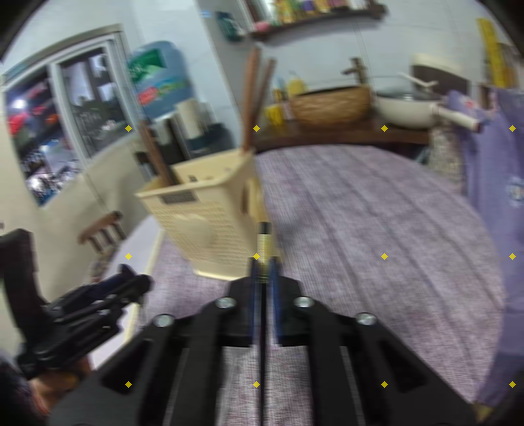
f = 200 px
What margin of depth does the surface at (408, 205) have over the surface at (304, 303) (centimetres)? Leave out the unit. 18.9
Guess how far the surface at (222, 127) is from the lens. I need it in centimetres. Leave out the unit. 86.9
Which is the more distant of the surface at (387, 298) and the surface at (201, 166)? surface at (201, 166)
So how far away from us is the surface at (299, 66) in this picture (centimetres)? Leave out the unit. 89.5
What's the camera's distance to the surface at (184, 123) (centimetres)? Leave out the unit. 73.5
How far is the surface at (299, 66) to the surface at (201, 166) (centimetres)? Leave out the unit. 103.6
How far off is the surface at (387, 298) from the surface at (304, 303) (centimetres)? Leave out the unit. 16.2
